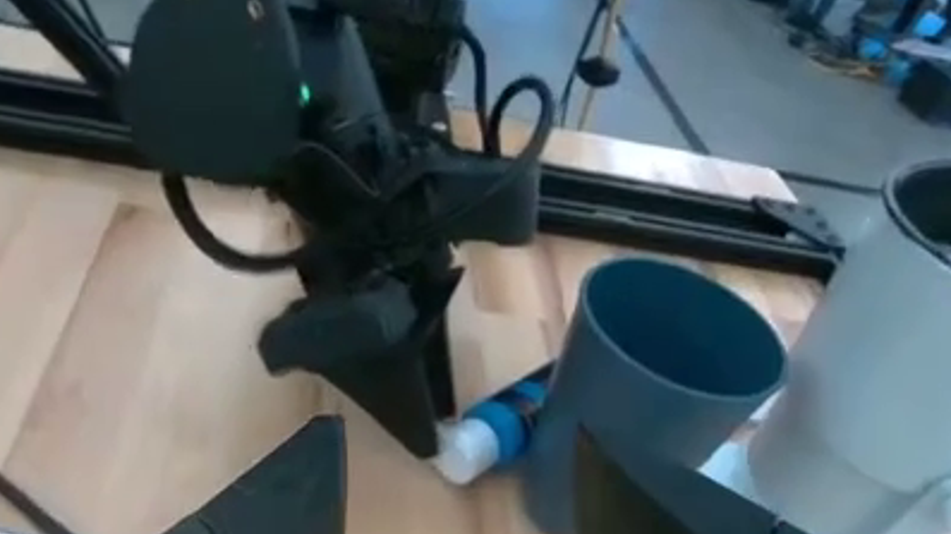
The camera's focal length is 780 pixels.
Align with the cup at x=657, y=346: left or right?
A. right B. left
A.
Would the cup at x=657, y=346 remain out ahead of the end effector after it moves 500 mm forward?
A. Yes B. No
B.
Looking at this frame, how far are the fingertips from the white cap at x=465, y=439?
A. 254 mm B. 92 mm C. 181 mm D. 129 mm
A.
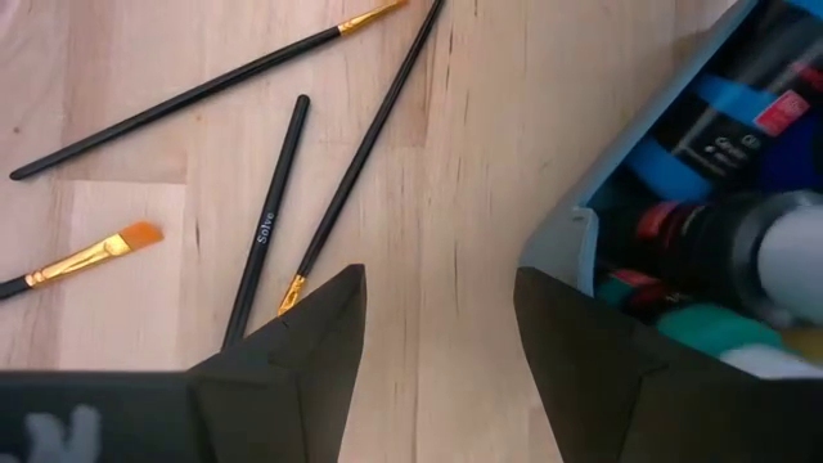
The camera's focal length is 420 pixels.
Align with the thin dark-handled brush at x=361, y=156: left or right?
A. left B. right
A.
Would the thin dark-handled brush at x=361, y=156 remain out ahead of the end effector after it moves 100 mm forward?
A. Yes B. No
B.
